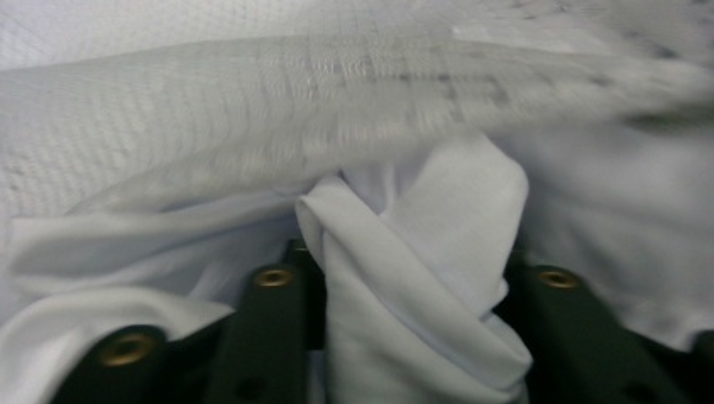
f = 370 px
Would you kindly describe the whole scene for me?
This is a slightly blurry close-up of dark gripper fingers with brass-coloured fittings around a bunched, folded piece of smooth white cloth. Behind and above it is a pale material with a mesh-like texture, and more white fabric lies to the sides.
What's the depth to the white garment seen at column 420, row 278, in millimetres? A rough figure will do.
approx. 75 mm
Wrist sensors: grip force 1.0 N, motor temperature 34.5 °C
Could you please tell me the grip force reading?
1.0 N
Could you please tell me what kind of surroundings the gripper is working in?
The gripper is up close among pale, rumpled fabric, so little of the wider setting can be seen.
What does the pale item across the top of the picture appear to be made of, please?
It appears to be made of a thin, net-like mesh fabric.
